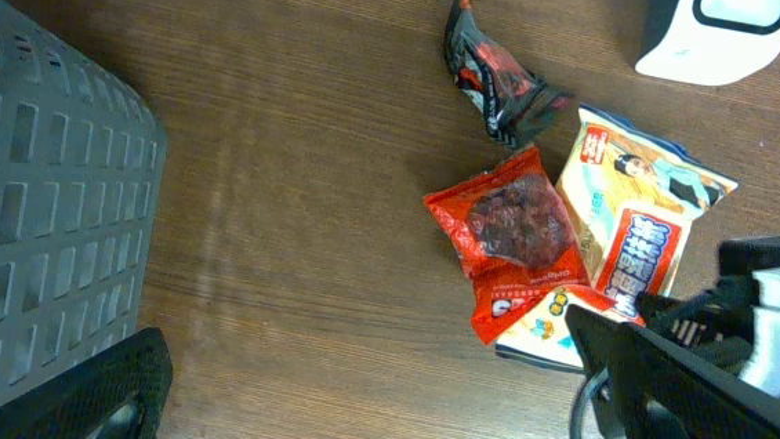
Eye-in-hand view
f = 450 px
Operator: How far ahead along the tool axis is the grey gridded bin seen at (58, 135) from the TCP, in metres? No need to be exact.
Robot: 0.14m
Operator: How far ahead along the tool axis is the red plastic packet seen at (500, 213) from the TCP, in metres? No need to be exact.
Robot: 0.24m
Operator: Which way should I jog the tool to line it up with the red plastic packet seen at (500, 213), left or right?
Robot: Right
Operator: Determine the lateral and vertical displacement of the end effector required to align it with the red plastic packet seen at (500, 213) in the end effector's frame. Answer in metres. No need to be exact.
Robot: Right: 0.09m, then down: 0.10m
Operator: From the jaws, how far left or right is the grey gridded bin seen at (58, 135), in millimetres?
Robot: Left: 167mm
